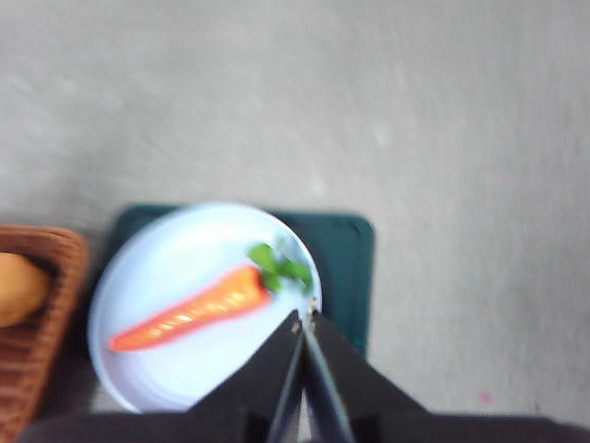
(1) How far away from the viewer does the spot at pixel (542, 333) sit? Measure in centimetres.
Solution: 37.9 centimetres.
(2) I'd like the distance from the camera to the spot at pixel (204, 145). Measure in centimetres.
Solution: 53.2 centimetres.
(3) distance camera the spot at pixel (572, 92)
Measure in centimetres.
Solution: 49.5 centimetres.
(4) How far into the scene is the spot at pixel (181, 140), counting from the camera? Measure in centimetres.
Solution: 54.0 centimetres.
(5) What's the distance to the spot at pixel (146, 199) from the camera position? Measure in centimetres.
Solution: 50.4 centimetres.
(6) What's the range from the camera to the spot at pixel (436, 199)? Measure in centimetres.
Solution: 45.5 centimetres.
